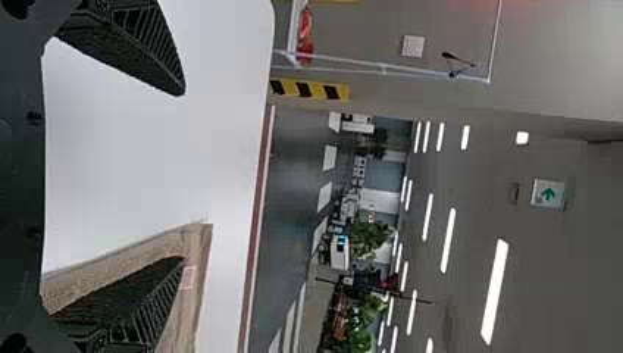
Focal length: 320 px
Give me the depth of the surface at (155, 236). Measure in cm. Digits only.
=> 33.9
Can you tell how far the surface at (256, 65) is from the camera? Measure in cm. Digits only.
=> 53.2
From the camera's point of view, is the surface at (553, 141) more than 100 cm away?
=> Yes
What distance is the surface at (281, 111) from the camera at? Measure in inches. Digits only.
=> 135.4
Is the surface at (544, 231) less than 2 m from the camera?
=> No
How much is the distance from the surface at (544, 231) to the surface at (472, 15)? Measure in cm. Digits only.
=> 223.1
